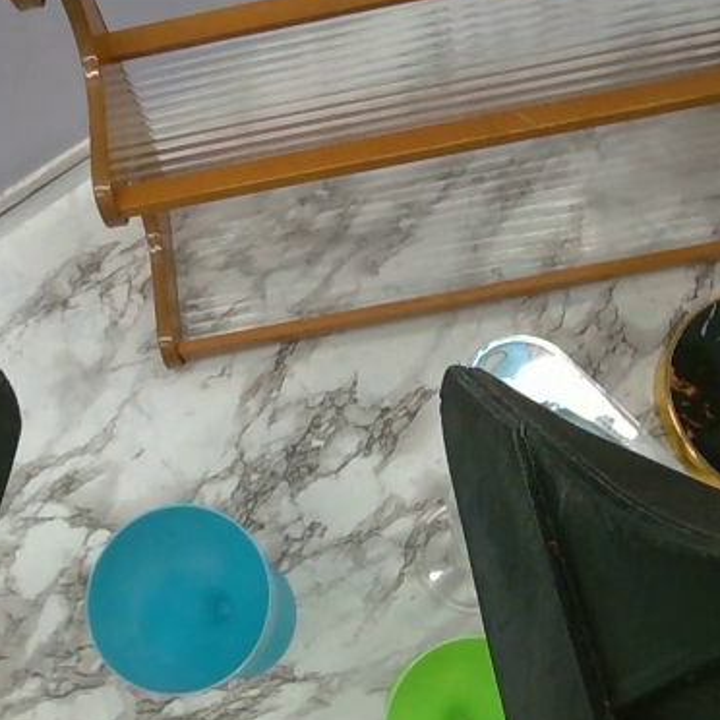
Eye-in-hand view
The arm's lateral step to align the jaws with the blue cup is 1.2 inches left.
